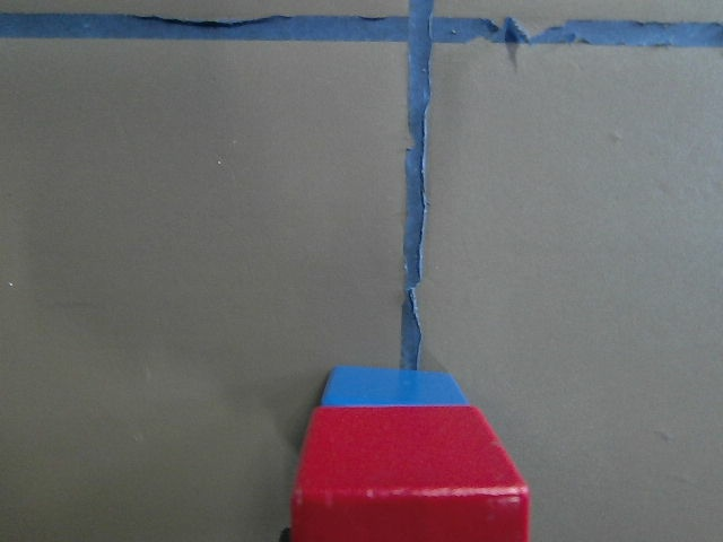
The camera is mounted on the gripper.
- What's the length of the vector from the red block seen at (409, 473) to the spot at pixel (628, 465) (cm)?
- ~14.2 centimetres
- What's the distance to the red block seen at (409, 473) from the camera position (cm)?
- Its depth is about 12.9 centimetres.
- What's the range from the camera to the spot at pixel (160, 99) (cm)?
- Around 21.4 centimetres.
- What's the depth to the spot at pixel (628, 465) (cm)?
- Depth: 22.3 centimetres.
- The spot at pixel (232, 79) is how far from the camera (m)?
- Roughly 0.213 metres.
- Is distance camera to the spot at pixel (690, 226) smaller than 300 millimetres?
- yes
